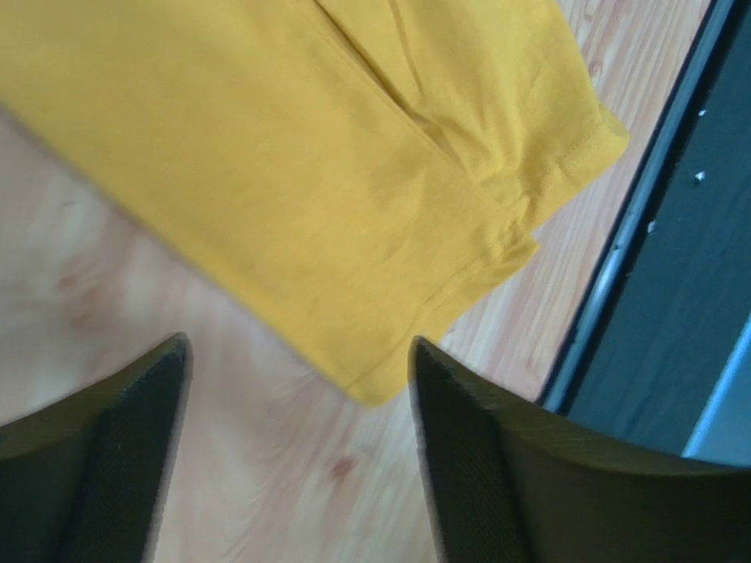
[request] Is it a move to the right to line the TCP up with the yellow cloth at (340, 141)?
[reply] Yes.
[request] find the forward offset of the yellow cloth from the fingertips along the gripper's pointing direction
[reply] 12 cm.
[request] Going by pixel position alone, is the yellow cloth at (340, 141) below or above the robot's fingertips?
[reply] Above.
